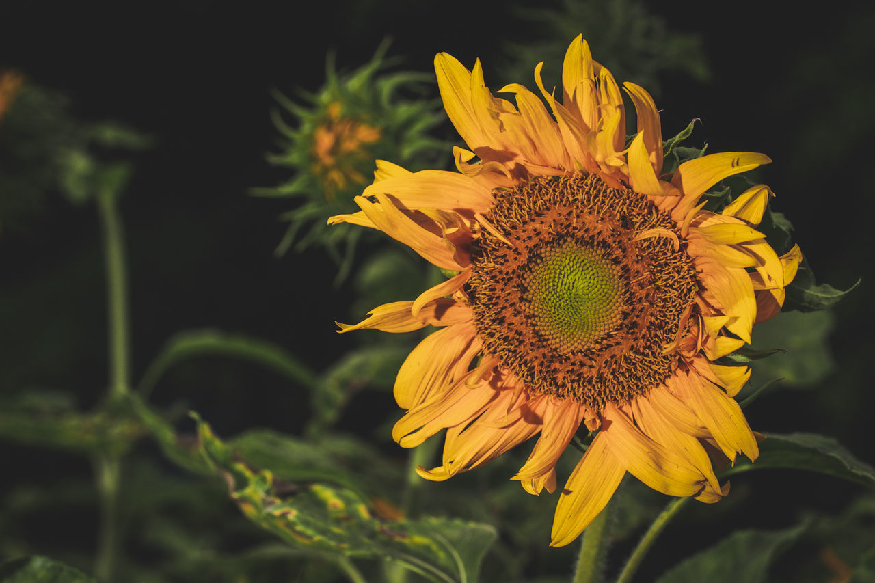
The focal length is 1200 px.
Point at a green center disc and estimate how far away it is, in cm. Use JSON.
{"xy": [573, 296], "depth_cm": 46.0}
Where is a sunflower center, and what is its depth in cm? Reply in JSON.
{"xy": [581, 289], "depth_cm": 45.9}
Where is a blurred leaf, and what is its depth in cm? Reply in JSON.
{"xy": [347, 521], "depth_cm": 49.6}
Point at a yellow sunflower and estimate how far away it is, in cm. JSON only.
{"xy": [574, 292], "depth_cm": 46.0}
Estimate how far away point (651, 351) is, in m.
0.446
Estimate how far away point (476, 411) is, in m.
0.460
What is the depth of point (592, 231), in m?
0.446
